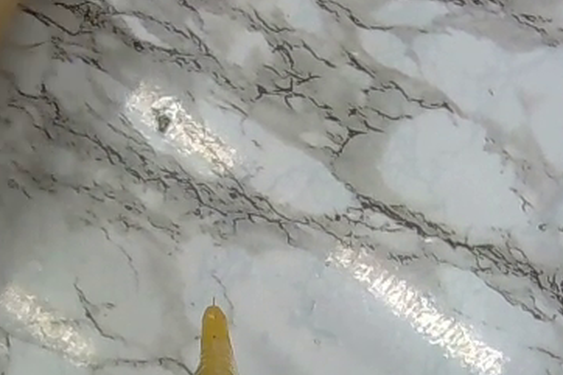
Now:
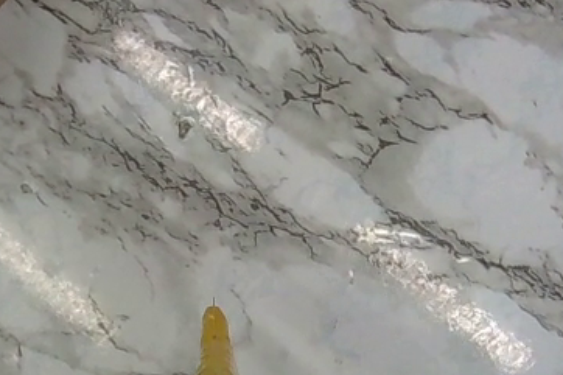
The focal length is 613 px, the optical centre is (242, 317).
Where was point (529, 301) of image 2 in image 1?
[494, 277]
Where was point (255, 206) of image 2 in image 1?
[233, 194]
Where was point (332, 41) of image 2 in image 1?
[301, 38]
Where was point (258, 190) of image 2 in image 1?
[236, 180]
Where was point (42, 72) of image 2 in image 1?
[27, 72]
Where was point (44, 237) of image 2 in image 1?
[30, 230]
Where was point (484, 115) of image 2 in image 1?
[445, 105]
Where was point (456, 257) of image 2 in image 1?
[424, 238]
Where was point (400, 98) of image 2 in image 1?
[366, 90]
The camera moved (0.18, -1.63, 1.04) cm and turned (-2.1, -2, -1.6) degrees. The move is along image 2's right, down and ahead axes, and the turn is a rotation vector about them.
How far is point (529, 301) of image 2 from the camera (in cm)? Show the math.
Match in image 1: (494, 277)
Lens distortion: small
Without the rotation = (494, 277) rotated by (2.1, 2, 1.6) degrees = (522, 261)
Disparity in y = 261 - 301 = -40 px
Pixels from centre = 261 - 317 = -56 px
Depth = (focal length * move down - pixels from centre * move ahead) / disparity = (613 * (-1.63) - (-56) * 1.04) / (-40) = (-999.19 - (-58.24)) / (-40) = -940.95 / (-40) = 23.5 cm
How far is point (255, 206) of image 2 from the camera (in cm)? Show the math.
Match in image 1: (233, 194)
Lens distortion: small
Without the rotation = (233, 194) rotated by (2.1, 2, 1.6) degrees = (258, 171)
Disparity in y = 171 - 206 = -35 px
Pixels from centre = 171 - 317 = -146 px
Depth = (focal length * move down - pixels from centre * move ahead) / disparity = (613 * (-1.63) - (-146) * 1.04) / (-35) = (-999.19 - (-151.84)) / (-35) = -847.35 / (-35) = 24.2 cm
